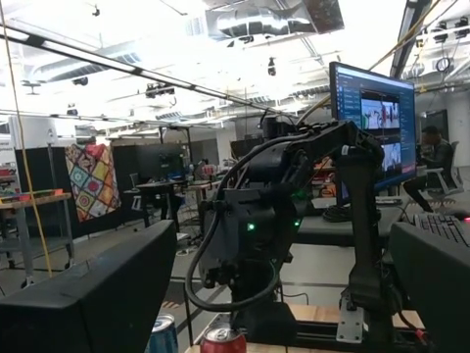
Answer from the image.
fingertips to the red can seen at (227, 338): 39.9 centimetres
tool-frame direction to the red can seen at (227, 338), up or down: down
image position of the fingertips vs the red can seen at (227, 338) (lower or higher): higher
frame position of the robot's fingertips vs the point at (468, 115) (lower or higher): lower
